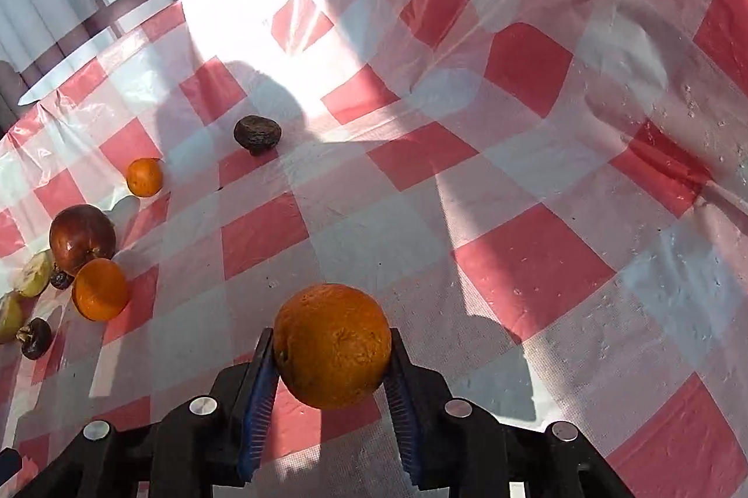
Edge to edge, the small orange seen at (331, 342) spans 3.5 centimeters.
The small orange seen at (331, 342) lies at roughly 9.7 centimeters from the camera.
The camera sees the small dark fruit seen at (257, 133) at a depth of 28.6 centimeters.
